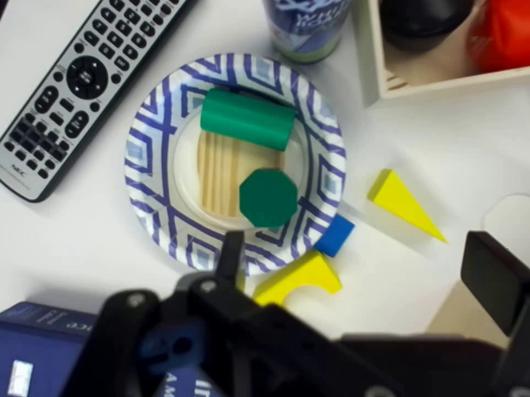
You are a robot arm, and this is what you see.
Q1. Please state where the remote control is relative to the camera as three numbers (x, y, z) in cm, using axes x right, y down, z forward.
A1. (-15.0, -6.4, 29.0)

